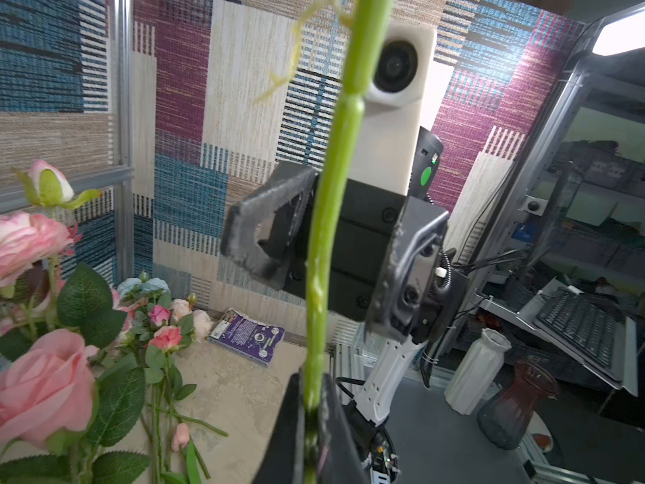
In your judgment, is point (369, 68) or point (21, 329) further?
point (21, 329)

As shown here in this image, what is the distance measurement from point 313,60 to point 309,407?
2.265 feet

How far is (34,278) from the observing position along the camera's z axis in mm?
194

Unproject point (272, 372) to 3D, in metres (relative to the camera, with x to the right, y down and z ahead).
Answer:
(-0.141, 0.337, 0.755)

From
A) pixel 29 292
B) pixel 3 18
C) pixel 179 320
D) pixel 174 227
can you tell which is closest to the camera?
pixel 29 292

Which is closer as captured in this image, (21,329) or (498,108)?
(21,329)

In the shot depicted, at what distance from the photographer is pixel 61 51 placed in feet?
1.673

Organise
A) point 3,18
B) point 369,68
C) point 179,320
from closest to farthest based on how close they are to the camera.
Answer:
point 369,68 → point 3,18 → point 179,320

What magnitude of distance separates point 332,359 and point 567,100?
0.859 meters

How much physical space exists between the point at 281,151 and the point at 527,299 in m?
0.721

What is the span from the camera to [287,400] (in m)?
0.076

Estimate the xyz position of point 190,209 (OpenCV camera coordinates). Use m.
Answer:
(-0.390, -0.089, 0.783)

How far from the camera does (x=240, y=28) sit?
1.973 ft

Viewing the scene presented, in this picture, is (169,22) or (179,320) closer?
(169,22)

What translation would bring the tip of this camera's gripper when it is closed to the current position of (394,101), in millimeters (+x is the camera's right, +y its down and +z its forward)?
(41, -117, 46)

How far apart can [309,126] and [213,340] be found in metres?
0.615

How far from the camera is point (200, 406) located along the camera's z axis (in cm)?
62.8

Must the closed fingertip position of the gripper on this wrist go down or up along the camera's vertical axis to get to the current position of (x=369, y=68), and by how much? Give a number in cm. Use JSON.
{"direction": "up", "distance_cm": 7.8}

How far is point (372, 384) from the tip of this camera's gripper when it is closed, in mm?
481

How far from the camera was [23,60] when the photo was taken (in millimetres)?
452

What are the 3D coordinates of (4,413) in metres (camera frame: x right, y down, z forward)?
(-0.179, 0.090, 0.149)

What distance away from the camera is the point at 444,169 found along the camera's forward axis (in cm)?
69.2

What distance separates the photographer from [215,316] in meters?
0.901

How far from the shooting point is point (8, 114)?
0.456 meters

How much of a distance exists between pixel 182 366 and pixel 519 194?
3.086 ft

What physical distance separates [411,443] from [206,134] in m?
0.898

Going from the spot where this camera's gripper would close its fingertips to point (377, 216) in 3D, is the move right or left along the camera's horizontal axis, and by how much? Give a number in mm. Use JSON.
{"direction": "right", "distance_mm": 33}
